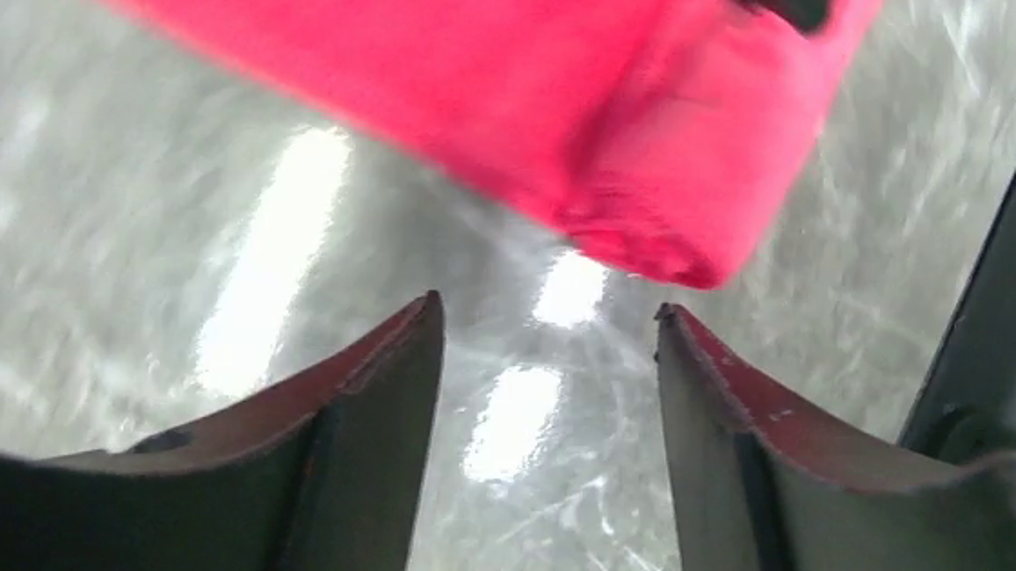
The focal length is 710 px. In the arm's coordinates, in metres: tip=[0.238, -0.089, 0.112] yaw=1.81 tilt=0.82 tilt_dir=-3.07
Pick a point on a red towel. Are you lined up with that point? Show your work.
Red towel: pixel (550, 51)
Where the gripper would land if lowered straight down: (509, 258)
Gap right in the image ≈ 0.014 m
Gap up in the image ≈ 0.073 m
Image right, in the arm's axes = (cos(yaw), sin(yaw)) = (cos(1.81), sin(1.81)) = (-0.237, 0.972)
Image up, in the arm's axes = (-sin(yaw), cos(yaw)) = (-0.972, -0.237)
Move = gap right * image right + gap up * image up = 0.014 * (-0.237, 0.972) + 0.073 * (-0.972, -0.237) = (-0.074, -0.004) m
New position = tip + move = (0.238, -0.089) + (-0.074, -0.004) = (0.164, -0.093) m
Length of the move = sqrt((-0.074)^2 + (-0.004)^2) = 0.074 m
Lined up (within 0.02 m)? 0.074 >= 0.02, so no
